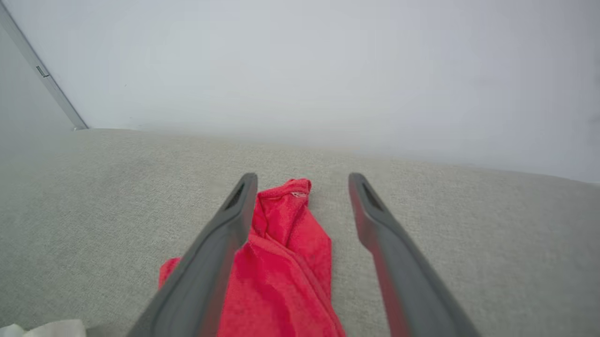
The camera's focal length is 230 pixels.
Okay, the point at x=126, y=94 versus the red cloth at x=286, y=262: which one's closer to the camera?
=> The red cloth at x=286, y=262 is the nearer one.
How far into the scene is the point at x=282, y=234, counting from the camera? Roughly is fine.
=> Its depth is about 21 centimeters.
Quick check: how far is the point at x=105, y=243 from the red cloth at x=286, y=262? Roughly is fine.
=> Just about 21 centimeters.
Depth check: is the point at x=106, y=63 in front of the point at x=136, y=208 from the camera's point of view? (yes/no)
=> no
